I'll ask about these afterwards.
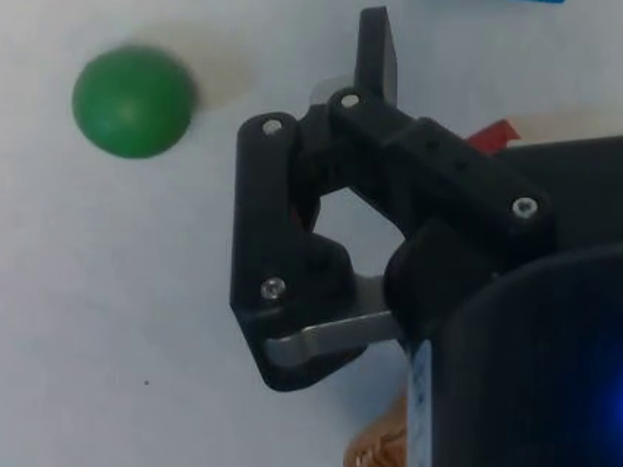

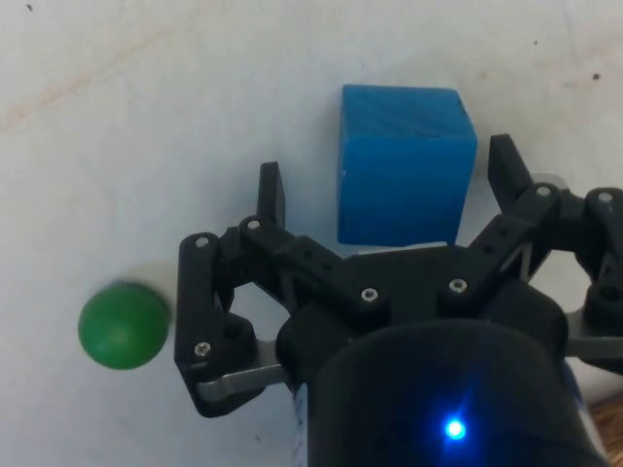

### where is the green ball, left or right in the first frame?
left

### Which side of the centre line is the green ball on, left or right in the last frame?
left

